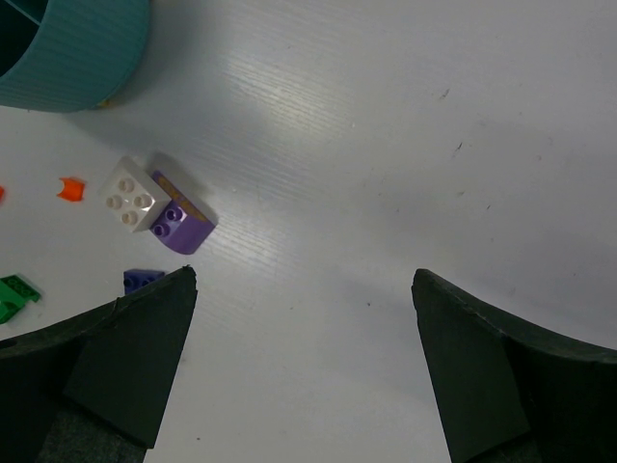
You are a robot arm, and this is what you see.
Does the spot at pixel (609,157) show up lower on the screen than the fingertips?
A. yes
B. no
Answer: B. no
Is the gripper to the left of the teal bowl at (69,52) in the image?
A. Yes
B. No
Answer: B. No
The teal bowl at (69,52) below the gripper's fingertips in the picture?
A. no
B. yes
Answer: A. no
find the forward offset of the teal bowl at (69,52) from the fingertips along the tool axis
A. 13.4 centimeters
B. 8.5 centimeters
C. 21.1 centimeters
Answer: A. 13.4 centimeters
